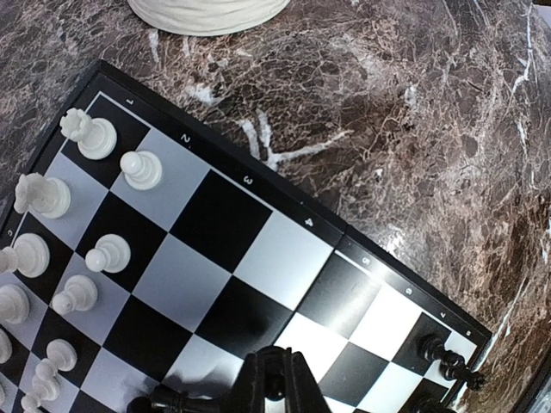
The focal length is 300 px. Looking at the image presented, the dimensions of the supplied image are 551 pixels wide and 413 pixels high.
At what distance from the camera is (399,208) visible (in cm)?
15.2

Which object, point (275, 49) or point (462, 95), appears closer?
point (275, 49)

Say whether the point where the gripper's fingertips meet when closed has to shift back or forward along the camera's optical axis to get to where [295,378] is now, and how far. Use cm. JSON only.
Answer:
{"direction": "back", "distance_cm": 1.9}

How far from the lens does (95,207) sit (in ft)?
0.36

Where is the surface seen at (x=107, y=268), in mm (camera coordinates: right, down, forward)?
(-65, 25, 106)

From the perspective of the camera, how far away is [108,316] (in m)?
0.11

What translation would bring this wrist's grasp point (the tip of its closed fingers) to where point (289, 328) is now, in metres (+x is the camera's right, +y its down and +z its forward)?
(0.007, 0.000, 0.031)

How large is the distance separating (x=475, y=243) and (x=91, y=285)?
0.719 ft

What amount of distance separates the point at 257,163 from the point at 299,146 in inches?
1.16

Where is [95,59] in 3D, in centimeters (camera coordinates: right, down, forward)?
(-9.3, -7.9, 12.6)

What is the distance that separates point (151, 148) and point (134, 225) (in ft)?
0.11

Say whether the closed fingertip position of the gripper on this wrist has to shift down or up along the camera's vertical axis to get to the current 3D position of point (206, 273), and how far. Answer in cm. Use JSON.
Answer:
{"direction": "up", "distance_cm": 2.7}

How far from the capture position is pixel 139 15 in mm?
124

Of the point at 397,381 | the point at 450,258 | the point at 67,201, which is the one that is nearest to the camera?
the point at 67,201

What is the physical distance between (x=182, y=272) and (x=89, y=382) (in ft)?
0.25

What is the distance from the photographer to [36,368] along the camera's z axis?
0.273 ft

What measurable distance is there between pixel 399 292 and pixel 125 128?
14.9 cm

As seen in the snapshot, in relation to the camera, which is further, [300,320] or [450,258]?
[450,258]

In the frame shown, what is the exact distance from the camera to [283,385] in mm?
78

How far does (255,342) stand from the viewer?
0.397 ft

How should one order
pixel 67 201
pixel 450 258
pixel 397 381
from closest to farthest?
pixel 67 201 < pixel 397 381 < pixel 450 258

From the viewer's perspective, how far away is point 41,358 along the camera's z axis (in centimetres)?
10.3

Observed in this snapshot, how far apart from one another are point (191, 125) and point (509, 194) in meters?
0.22

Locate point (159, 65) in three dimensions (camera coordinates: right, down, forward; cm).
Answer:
(-5.5, -7.2, 13.2)

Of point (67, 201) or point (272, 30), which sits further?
point (272, 30)

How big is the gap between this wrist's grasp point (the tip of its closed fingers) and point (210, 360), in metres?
0.04

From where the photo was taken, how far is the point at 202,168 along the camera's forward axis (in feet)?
0.39
